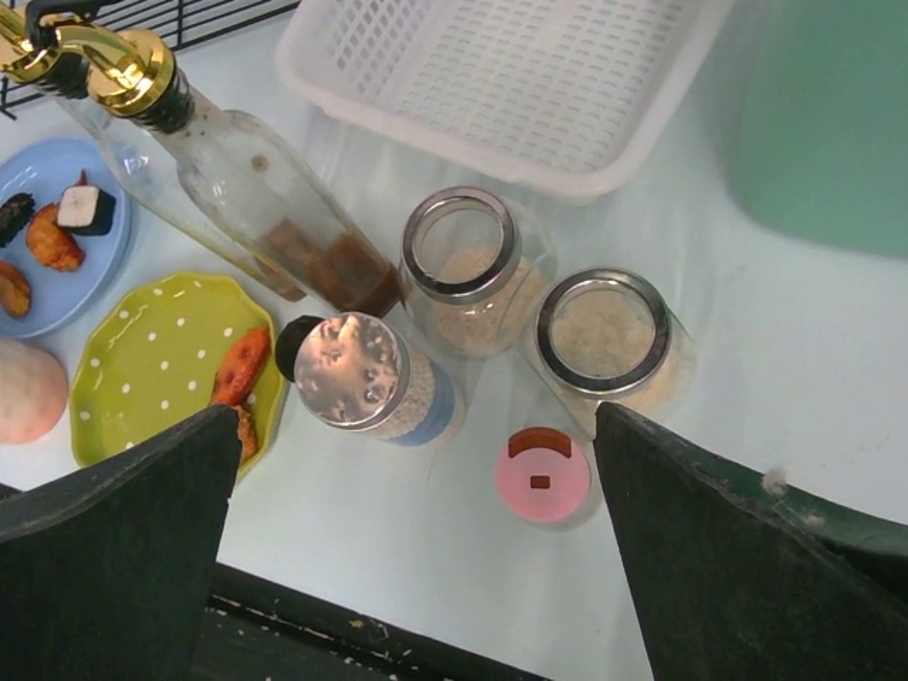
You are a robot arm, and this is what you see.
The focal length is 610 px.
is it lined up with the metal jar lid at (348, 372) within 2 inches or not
No.
